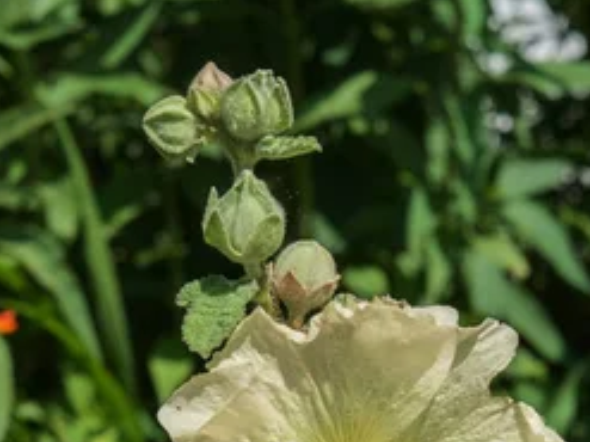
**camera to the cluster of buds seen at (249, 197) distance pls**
I'd estimate 51.0 centimetres.

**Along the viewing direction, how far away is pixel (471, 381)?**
It's about 51.0 centimetres away.

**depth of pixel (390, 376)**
Approximately 51.0 centimetres.

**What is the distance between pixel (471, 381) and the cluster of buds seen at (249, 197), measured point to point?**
Somewhere around 6.3 centimetres.

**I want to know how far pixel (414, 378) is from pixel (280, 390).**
Looks like 2.9 centimetres.

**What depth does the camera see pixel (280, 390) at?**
Pixel (280, 390) sits about 51.0 centimetres away.

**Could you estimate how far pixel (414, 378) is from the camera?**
The camera is 50.9 centimetres from pixel (414, 378).

